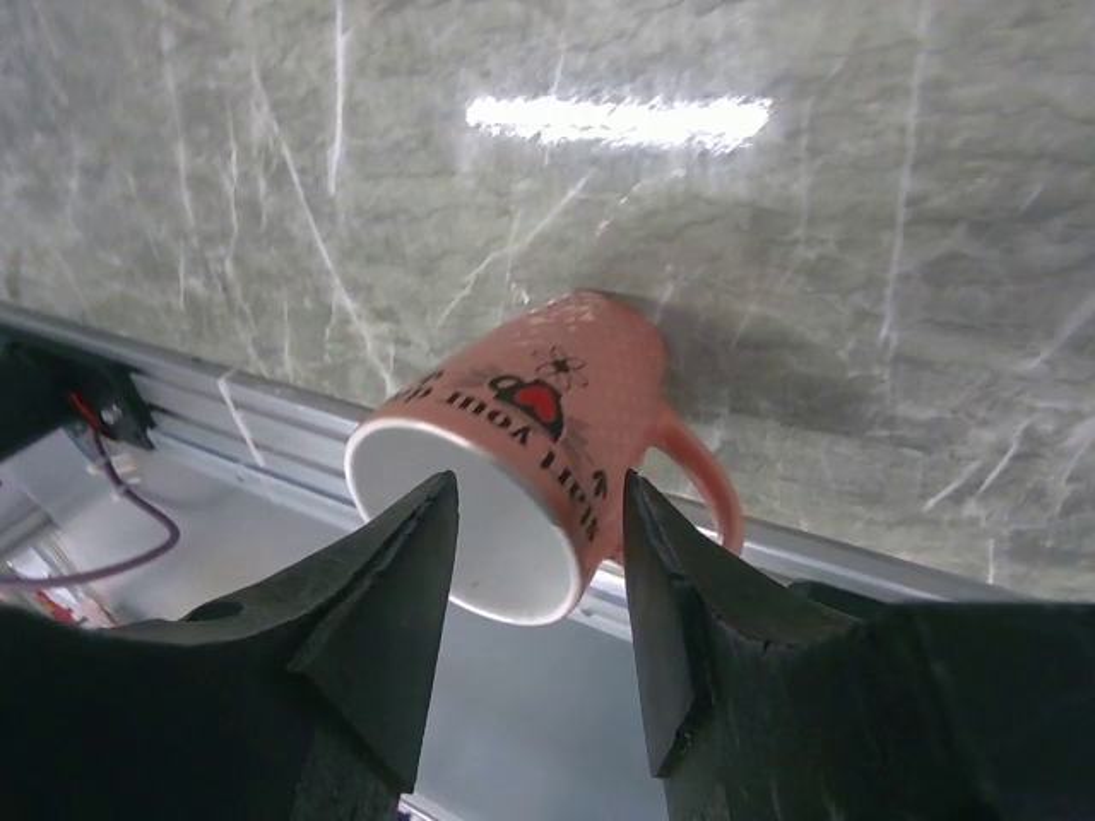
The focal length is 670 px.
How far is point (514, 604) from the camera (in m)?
0.172
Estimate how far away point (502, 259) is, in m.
0.225
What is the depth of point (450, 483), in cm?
14.2
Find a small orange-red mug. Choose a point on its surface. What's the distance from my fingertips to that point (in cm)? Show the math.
Where the fingertips would meet: at (535, 490), depth ~ 14.9 cm
Small orange-red mug: at (550, 406), depth ~ 15.8 cm
Forward = object depth - fingertip depth = 15.8 - 14.9 = 0.9 cm
Right of the fingertips ~ 0.3 cm
Down from the fingertips ~ -1.9 cm
Total distance = sqrt(forward**2 + right**2 + down**2) = sqrt(0.9**2 + 0.3**2 + (-1.9)**2) = 2.1 cm
